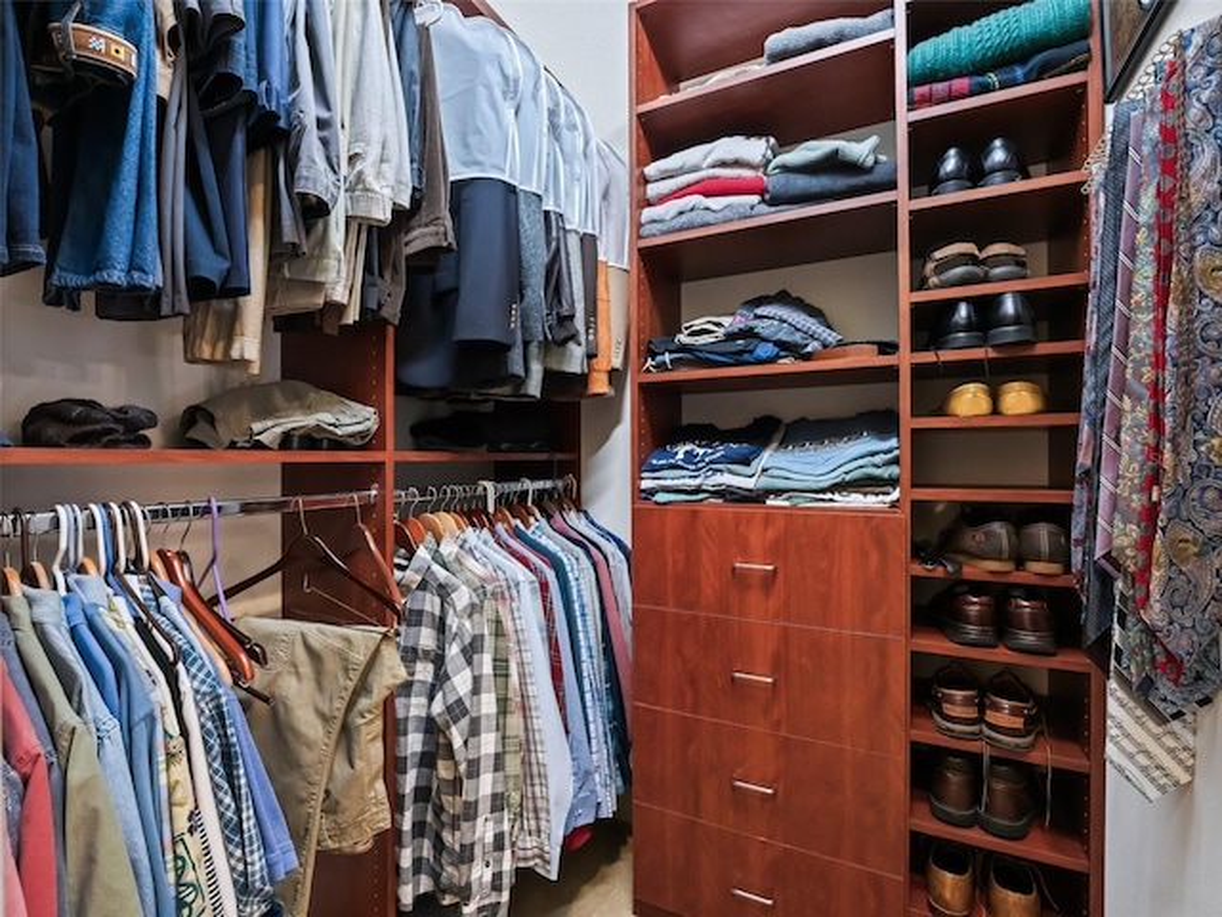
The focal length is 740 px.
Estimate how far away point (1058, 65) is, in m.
1.25
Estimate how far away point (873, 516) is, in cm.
133.3
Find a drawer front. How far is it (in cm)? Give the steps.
Pixel: (774, 677)
Endpoints: (636, 650), (905, 702)
Size in the image = sqrt((905 - 636)^2 + (702 - 650)^2) = 274 px
Real size ≈ 52.6 cm
Distance = focal length * real size / size in the image = 740 * 52.6 / 274 = 142.1 cm
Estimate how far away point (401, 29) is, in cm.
120.6
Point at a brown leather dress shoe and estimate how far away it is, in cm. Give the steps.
Pixel: (955, 789)
Endpoints: (955, 751), (957, 826)
Size in the image = sqrt((957 - 955)^2 + (826 - 751)^2) = 75 px
Real size ≈ 13.4 cm
Distance = focal length * real size / size in the image = 740 * 13.4 / 75 = 132.2 cm
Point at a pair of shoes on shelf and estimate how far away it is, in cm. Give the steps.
Pixel: (984, 616)
Endpoints: (930, 604), (1054, 629)
Size in the image = sqrt((1054 - 930)^2 + (629 - 604)^2) = 126 px
Real size ≈ 22.3 cm
Distance = focal length * real size / size in the image = 740 * 22.3 / 126 = 131.0 cm
